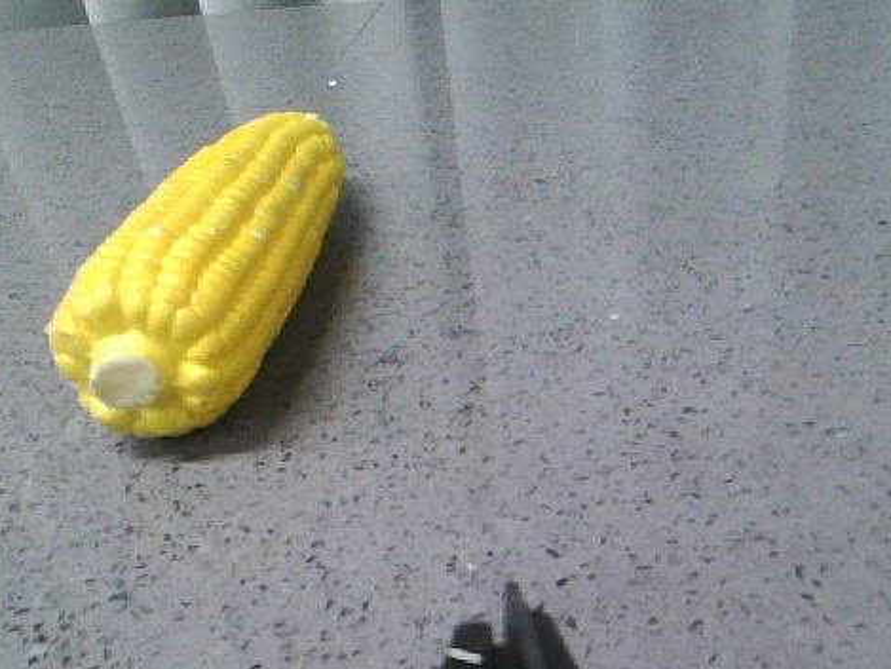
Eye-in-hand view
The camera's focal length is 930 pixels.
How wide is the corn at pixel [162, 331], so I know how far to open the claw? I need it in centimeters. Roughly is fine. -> Best guess: 5 cm.
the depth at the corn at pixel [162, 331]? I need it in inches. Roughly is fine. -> The corn at pixel [162, 331] sits about 8 in away.
